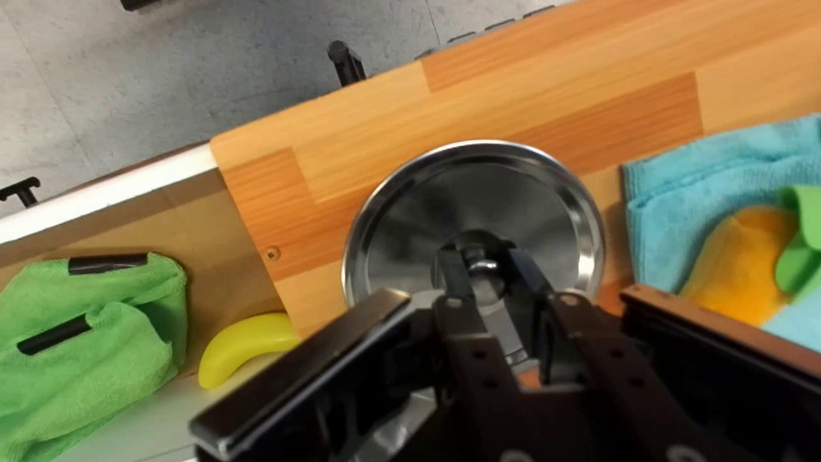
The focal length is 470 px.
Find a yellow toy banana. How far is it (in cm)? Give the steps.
Position in the image: (258, 335)
Edge pixels: (231, 324), (249, 359)
Apparent span = √((249 − 231)² + (359 − 324)²) = 39 px
Real span ≈ 2.8 cm
Depth = focal length × real span ÷ apparent span = 470 × 2.8 ÷ 39 = 33.7 cm
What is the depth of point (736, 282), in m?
0.195
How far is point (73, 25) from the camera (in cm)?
71.9
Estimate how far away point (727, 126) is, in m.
0.224
